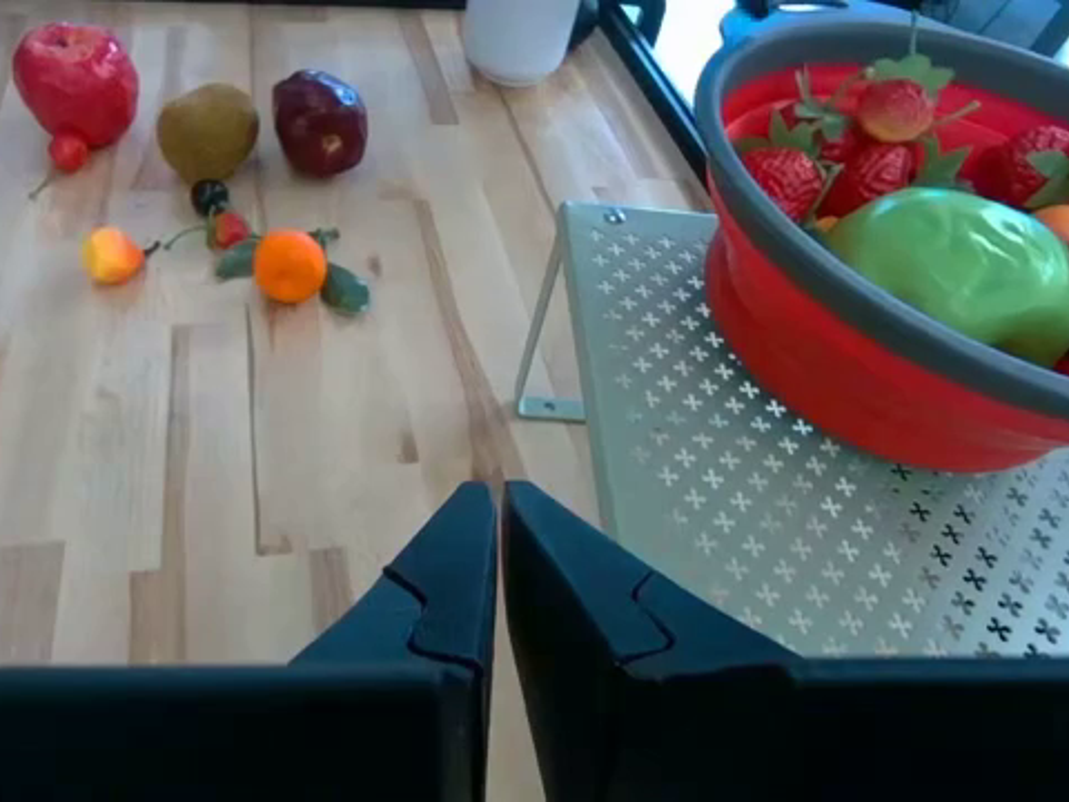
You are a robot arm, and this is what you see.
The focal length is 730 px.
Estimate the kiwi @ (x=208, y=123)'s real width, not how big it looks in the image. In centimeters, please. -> 6.6
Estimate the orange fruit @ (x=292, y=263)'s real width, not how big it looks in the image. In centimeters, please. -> 4.3
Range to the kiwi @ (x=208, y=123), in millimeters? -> 477
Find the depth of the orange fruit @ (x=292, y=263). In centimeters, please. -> 42.6
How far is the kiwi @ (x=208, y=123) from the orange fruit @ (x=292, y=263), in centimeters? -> 13.3
